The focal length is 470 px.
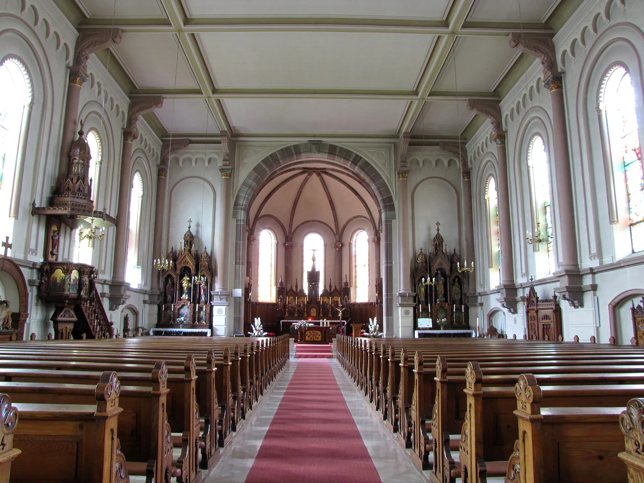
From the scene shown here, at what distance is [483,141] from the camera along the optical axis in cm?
1767

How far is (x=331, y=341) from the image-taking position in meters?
22.6

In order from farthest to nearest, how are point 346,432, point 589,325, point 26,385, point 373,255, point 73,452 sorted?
point 373,255
point 589,325
point 346,432
point 26,385
point 73,452

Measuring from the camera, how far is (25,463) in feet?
7.30

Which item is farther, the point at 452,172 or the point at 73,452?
the point at 452,172

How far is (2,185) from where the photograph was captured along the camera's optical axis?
9820 millimetres

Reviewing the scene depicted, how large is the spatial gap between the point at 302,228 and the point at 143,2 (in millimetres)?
18118

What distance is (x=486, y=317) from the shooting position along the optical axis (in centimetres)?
1722

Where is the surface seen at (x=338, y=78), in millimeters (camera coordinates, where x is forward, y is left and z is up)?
(14820, -532, 5141)

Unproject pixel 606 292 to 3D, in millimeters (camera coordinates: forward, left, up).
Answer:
(10289, -6232, -1121)

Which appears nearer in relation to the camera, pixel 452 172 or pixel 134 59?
pixel 134 59

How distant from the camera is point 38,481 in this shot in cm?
219

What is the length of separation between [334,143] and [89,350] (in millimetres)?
15182

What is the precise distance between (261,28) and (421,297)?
37.2ft

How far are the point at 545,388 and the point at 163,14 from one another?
40.3 ft

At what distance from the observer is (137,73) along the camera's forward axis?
14.6m

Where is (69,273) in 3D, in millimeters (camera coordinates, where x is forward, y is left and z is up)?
(10578, 5698, -720)

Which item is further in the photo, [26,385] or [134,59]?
[134,59]

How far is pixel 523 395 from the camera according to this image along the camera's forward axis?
2.28 metres

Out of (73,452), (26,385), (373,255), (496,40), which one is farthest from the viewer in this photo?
(373,255)

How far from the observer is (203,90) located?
14930 mm

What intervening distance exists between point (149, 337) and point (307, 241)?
16576 millimetres

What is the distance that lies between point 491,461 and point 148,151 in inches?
679
